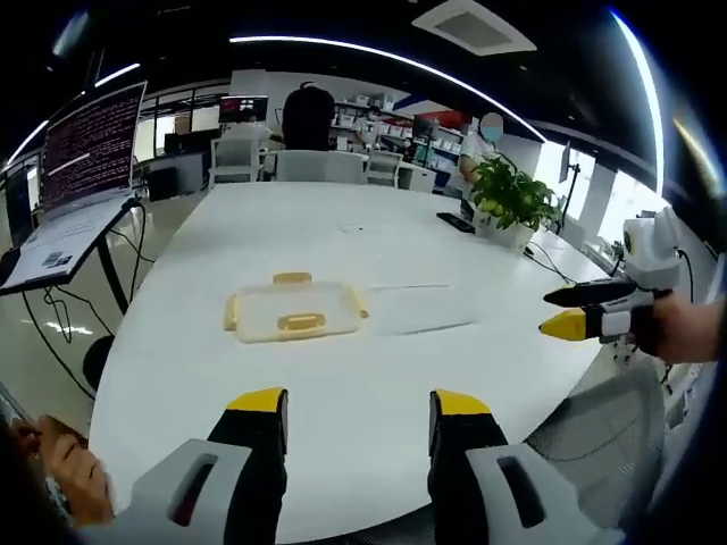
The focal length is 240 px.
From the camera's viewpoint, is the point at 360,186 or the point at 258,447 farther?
the point at 360,186

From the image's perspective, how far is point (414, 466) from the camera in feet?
0.585

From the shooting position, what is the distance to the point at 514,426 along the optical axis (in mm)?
215

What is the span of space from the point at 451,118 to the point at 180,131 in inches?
256.94

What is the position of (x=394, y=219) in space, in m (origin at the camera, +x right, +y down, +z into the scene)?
(0.114, -0.202, 0.764)

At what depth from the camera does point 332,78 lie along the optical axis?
399.6 centimetres

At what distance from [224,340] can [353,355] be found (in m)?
0.168

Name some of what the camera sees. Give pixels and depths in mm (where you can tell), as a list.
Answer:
- big white table (341, 386): 249 mm
- clear plastic food container (293, 312)
- potted plant (506, 204): 698 mm
- laptop (80, 170)
- clear flat sheet (426, 309)

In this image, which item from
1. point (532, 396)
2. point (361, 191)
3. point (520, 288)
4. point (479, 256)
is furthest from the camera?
point (361, 191)

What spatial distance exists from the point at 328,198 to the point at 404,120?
5498 millimetres

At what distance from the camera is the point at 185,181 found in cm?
327.6

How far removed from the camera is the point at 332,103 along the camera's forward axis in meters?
1.971

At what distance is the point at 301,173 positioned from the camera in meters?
1.097

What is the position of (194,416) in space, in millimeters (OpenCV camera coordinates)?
(-170, 139, 175)

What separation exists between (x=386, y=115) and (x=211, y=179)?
4.545 metres

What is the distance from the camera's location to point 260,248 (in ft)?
1.546

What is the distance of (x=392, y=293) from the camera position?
1.361ft

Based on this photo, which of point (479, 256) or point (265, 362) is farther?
point (479, 256)
